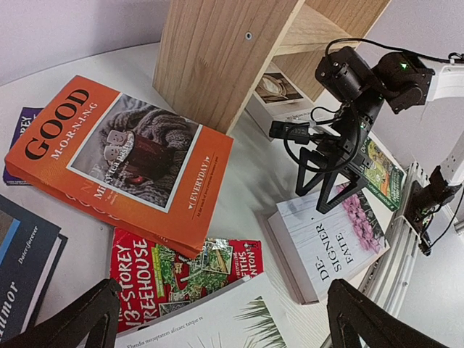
1. Along the approach direction, how far is the white book located at x=322, y=248 past the fingertips? Roughly is fine.
About 8 in, forward only.
2. how far is the white book located at x=322, y=248 off the gripper centerline, left or right? Roughly is fine.
Roughly 6 in to the right.
